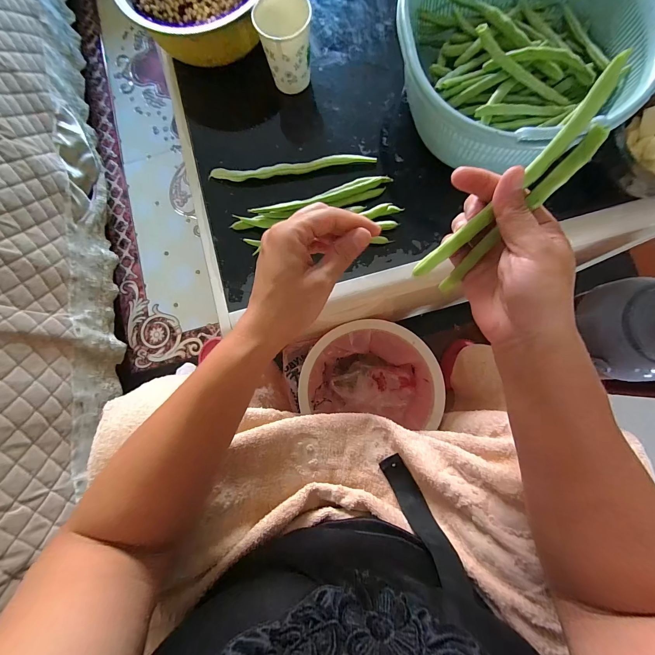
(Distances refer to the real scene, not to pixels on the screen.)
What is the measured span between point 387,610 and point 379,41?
2.205 feet

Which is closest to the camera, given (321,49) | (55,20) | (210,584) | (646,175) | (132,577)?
(132,577)

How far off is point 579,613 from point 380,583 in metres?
0.14

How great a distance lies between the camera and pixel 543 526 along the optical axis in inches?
9.34

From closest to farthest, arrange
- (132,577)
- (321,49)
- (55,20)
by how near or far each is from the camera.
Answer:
(132,577) → (321,49) → (55,20)

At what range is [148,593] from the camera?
0.736 ft

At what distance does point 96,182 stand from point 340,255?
906 millimetres

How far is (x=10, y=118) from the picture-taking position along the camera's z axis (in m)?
0.61

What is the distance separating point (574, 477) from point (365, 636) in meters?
0.18

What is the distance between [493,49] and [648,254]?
722 millimetres

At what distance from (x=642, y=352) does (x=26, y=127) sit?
1.17 m

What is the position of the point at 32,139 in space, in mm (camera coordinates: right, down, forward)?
(-620, -395, 648)

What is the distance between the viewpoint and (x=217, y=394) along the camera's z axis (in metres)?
0.24

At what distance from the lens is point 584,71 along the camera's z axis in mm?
363

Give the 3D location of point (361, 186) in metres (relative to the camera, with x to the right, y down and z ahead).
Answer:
(0.045, -0.188, 0.411)

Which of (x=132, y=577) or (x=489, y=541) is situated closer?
(x=132, y=577)

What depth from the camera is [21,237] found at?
565 millimetres

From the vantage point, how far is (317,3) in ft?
1.55

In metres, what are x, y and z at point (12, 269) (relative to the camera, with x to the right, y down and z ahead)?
(-0.549, -0.101, 0.537)

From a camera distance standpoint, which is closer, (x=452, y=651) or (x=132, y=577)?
(x=452, y=651)

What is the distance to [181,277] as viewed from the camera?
0.82 metres

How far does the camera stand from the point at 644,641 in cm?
18.9

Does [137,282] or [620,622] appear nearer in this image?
[620,622]
